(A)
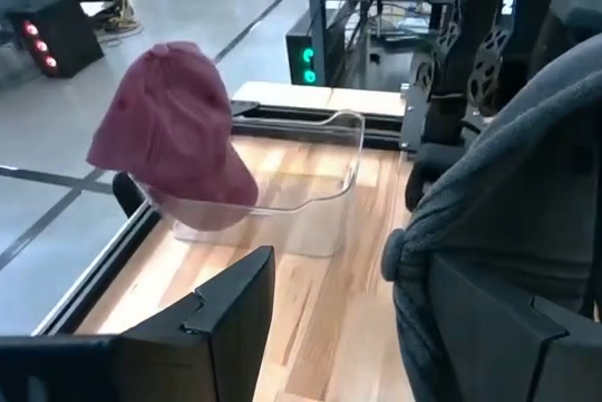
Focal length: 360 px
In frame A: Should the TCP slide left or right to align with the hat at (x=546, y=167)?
right

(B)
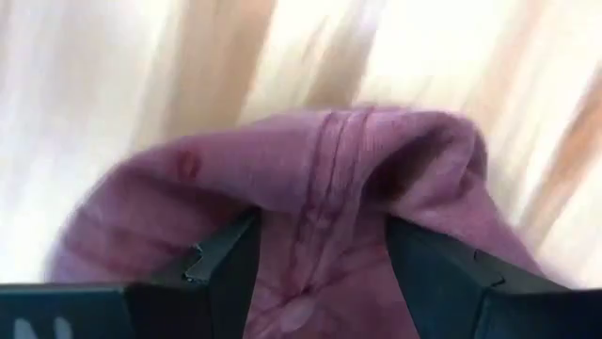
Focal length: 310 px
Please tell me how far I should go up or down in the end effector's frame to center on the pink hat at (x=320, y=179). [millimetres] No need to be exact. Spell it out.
nineteen millimetres up

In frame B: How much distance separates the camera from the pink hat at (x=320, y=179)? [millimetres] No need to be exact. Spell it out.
one hundred millimetres

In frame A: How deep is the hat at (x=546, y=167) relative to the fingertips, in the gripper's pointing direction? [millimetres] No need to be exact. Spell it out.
five millimetres

